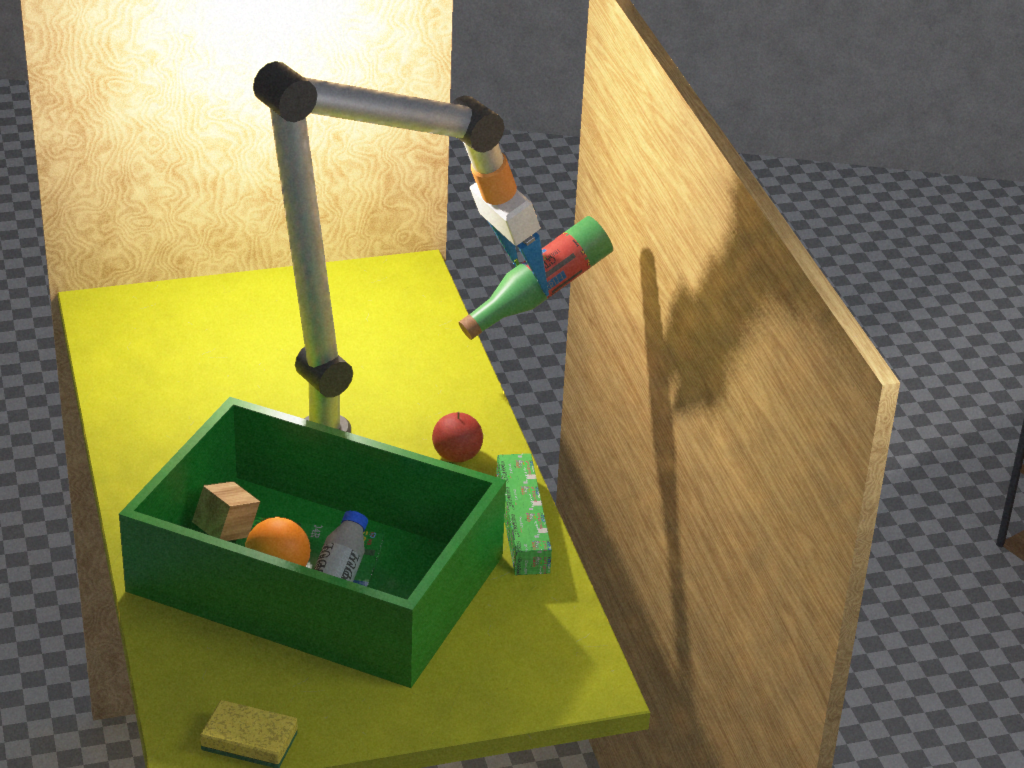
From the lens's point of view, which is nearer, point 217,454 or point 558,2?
point 217,454

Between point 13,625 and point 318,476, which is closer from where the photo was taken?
point 318,476

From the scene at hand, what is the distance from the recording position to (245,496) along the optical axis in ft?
8.727

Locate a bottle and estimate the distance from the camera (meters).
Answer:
(558, 273), 2.925 meters

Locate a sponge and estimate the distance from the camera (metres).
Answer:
(249, 734), 2.389 metres

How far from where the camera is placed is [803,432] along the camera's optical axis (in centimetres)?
250.4

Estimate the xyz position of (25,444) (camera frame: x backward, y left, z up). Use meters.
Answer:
(-4.217, 0.943, -0.117)

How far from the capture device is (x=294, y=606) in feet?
8.200

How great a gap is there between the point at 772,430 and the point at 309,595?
586mm

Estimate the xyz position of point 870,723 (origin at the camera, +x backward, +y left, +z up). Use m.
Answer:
(-3.686, -0.607, -0.575)

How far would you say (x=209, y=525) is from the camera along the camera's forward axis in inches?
104.16

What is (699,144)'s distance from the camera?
2.727 m

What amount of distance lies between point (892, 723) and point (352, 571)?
4.710 feet

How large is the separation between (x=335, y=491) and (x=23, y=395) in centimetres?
178.7

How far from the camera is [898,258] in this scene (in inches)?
192.76

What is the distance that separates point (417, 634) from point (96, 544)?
109.1 centimetres

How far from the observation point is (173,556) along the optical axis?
2539 mm

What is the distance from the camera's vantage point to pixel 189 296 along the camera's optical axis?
10.266 ft

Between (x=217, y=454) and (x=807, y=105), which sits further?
(x=807, y=105)
